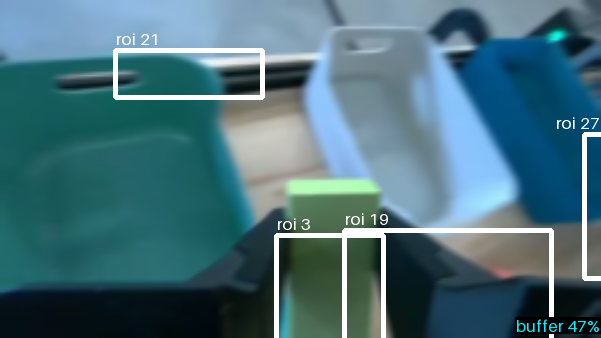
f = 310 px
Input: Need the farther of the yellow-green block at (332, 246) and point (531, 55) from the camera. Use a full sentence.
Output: Comparing the yellow-green block at (332, 246) with point (531, 55), the object at greater depth is point (531, 55).
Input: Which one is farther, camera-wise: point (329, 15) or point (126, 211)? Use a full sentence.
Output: In terms of distance to the camera, between point (329, 15) and point (126, 211) the larger belongs to point (329, 15).
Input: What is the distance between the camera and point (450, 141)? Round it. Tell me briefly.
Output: Point (450, 141) appears at a camera distance of 32cm.
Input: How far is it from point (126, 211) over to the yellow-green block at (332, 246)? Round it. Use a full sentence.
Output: The Euclidean distance from point (126, 211) to the yellow-green block at (332, 246) measures 19cm.
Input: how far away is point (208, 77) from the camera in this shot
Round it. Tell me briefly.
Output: From the lens, point (208, 77) is about 20cm away.
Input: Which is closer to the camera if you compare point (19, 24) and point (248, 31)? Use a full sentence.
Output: Comparing point (19, 24) with point (248, 31), the nearer to the camera is point (19, 24).
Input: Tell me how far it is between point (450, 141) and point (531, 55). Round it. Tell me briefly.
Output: Point (531, 55) lies at a distance from point (450, 141) of about 31cm.
